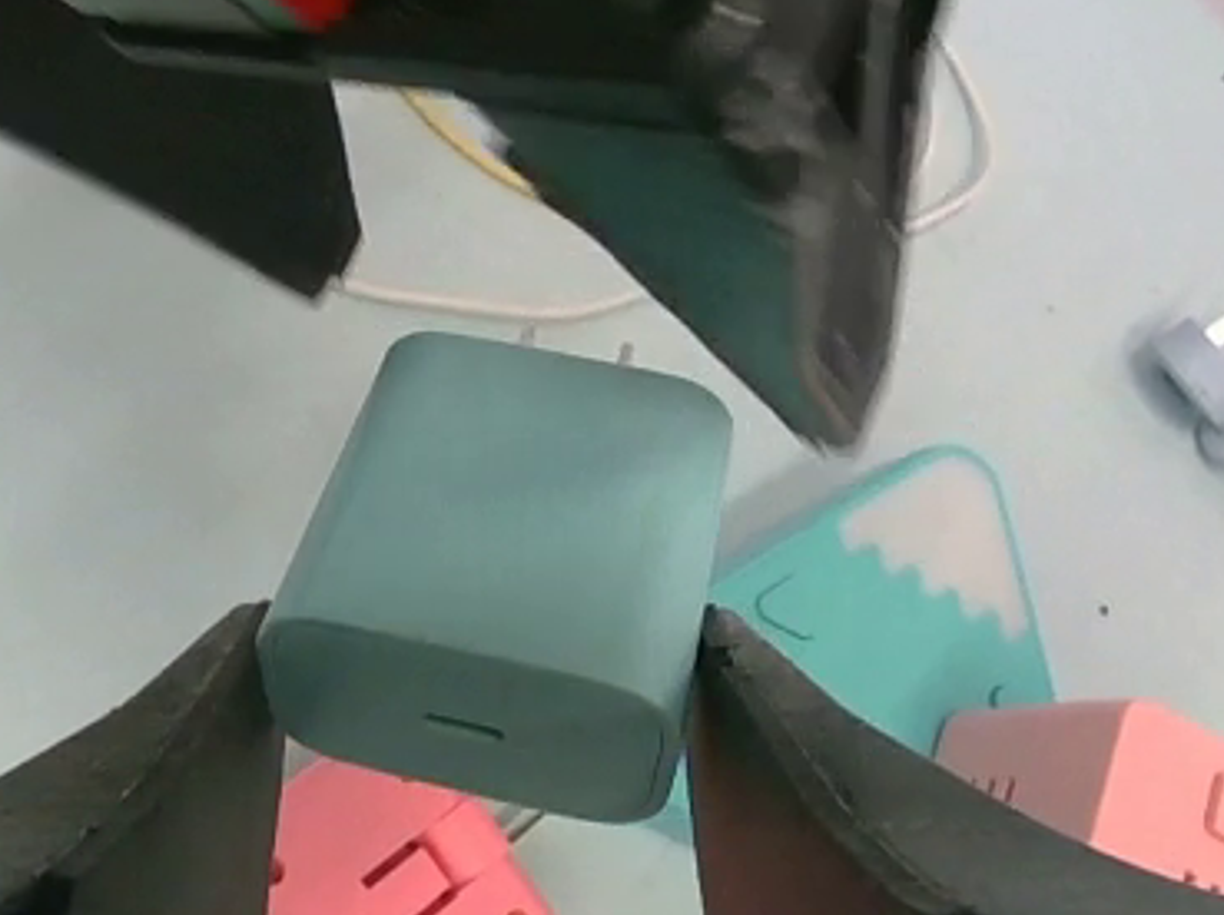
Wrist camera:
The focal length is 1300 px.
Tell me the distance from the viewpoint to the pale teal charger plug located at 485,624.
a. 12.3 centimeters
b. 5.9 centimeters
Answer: a
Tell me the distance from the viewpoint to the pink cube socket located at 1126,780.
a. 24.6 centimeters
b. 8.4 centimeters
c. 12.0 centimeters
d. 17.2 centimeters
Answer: a
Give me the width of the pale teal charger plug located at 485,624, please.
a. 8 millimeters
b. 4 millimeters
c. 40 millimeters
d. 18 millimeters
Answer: c
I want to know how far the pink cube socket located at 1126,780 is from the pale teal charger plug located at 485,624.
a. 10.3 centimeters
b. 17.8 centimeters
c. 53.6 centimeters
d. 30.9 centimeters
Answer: b
